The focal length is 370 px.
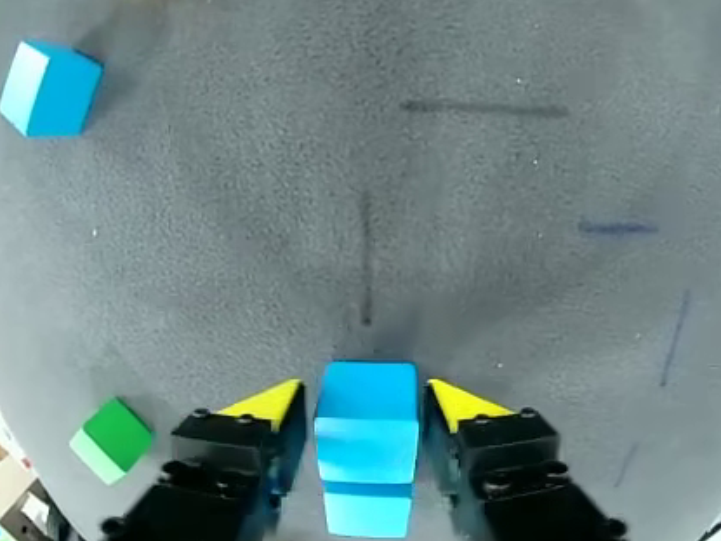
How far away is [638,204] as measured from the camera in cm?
9.8

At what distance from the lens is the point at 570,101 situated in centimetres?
9.1

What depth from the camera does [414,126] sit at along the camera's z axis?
100 millimetres

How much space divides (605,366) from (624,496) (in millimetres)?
115

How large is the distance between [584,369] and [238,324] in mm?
130

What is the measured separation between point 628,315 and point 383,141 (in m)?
0.11

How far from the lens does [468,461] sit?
2.66 inches

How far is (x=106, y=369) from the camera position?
142mm

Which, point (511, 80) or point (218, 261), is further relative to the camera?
point (218, 261)

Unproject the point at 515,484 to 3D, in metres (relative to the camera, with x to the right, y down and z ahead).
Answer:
(0.031, 0.044, 0.061)

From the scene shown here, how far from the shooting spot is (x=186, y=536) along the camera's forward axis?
4.8 centimetres

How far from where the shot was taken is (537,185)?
0.330 ft

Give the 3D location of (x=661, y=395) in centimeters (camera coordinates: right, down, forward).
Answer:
(13.6, 6.0, 11.9)

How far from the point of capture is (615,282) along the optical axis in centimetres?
10.7

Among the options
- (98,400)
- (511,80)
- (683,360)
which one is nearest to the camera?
(511,80)

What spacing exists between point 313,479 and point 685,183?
19.6cm

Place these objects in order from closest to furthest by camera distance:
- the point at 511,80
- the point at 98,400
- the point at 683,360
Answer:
the point at 511,80 < the point at 683,360 < the point at 98,400

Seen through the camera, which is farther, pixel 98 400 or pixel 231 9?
pixel 98 400

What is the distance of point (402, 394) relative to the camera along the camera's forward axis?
10.5cm

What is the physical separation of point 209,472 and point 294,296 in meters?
0.06

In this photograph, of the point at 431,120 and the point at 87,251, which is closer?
the point at 431,120

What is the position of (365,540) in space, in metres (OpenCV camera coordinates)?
(0.001, 0.147, 0.161)

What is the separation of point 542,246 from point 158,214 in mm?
130
